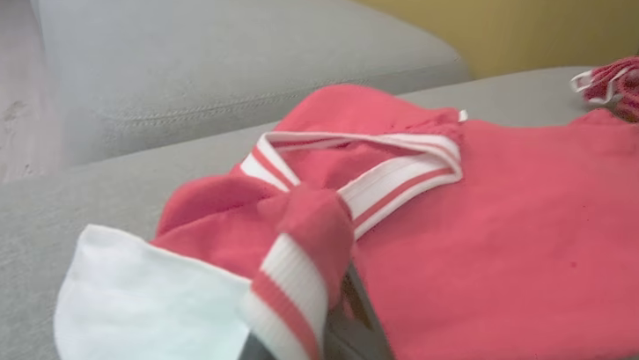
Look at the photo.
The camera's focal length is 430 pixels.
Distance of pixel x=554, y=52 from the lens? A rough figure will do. ~65 cm.
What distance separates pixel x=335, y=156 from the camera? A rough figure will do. ~19 cm.
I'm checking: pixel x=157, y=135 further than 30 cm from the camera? Yes.
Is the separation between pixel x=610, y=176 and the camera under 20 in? Yes.
